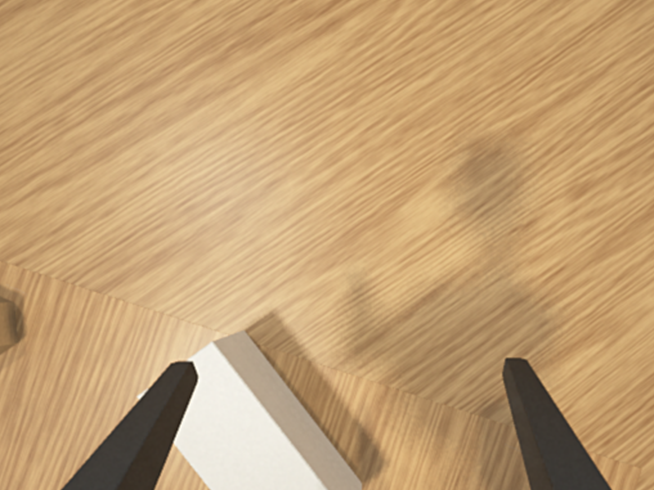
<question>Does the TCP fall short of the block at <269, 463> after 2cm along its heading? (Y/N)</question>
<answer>Y</answer>
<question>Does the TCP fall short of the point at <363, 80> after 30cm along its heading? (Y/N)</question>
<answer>N</answer>
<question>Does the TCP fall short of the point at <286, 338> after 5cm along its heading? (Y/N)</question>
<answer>Y</answer>
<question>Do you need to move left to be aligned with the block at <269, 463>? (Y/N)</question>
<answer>Y</answer>
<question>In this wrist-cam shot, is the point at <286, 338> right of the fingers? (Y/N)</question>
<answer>N</answer>
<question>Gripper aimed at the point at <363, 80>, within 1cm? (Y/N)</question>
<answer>N</answer>
